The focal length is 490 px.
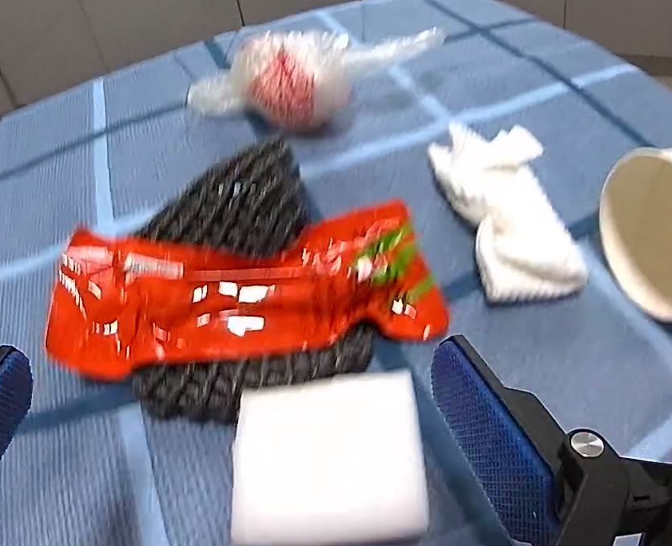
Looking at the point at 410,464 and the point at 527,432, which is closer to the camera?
the point at 527,432

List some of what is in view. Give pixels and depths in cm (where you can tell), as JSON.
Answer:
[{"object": "black mesh net", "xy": [233, 202]}, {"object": "crumpled white tissue", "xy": [509, 214], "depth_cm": 20.9}, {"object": "white foam block", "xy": [329, 462], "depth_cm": 13.9}, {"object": "shiny red snack wrapper", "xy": [233, 294], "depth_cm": 18.8}]

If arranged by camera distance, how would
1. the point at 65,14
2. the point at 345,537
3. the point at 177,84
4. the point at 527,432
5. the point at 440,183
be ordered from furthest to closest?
1. the point at 65,14
2. the point at 177,84
3. the point at 440,183
4. the point at 345,537
5. the point at 527,432

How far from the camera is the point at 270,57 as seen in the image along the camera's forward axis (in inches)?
10.15

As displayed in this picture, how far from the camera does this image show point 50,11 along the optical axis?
1.029 meters

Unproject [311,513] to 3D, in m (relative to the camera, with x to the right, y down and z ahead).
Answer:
(-0.004, 0.068, 0.128)

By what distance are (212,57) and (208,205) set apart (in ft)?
0.697

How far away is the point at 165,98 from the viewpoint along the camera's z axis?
1.069ft

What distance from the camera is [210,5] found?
1.061m

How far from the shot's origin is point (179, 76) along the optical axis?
34.7 centimetres

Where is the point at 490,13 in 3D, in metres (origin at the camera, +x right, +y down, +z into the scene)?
(0.151, -0.223, 0.387)

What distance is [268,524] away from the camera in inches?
4.97

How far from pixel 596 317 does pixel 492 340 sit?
0.050m

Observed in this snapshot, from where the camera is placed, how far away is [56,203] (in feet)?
0.873

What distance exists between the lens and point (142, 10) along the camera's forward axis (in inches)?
41.53

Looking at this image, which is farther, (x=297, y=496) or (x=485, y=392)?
(x=297, y=496)

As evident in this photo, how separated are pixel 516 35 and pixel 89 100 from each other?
0.359 m

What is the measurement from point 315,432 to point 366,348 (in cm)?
4.8
